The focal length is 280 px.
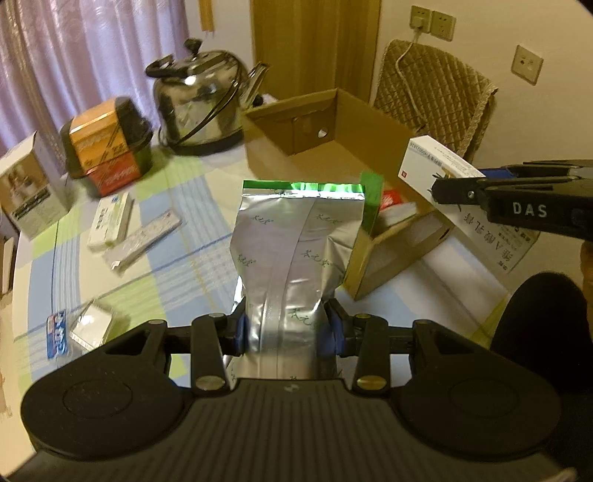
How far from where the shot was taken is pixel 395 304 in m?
0.348

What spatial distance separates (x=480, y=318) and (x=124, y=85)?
1.692 metres

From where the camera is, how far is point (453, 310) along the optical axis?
33.4 cm

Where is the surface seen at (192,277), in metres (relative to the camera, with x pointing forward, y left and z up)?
(0.382, 0.143, -0.060)

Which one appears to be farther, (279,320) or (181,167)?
(181,167)

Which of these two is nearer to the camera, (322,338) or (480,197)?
(322,338)

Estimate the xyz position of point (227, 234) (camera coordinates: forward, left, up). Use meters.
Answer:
(0.431, 0.101, 0.003)

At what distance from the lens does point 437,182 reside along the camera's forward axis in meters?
0.186

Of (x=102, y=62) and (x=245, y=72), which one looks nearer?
(x=245, y=72)

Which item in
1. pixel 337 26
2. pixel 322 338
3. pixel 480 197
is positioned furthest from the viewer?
pixel 337 26

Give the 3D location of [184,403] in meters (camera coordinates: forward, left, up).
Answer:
(0.052, 0.025, -0.039)

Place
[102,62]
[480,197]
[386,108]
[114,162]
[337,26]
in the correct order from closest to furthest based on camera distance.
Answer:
[480,197]
[114,162]
[337,26]
[386,108]
[102,62]

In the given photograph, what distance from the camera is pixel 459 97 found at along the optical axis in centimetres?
61.2

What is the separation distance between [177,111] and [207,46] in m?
0.719

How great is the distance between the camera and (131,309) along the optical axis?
13.64 inches

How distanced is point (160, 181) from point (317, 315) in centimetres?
50.9

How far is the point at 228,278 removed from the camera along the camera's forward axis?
382mm

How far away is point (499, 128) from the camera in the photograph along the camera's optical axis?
59.8 centimetres

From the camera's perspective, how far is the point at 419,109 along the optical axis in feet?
2.480

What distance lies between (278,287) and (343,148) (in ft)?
1.650

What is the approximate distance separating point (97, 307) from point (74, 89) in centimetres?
134.7

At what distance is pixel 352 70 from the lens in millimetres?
870

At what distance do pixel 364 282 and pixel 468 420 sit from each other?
281 millimetres
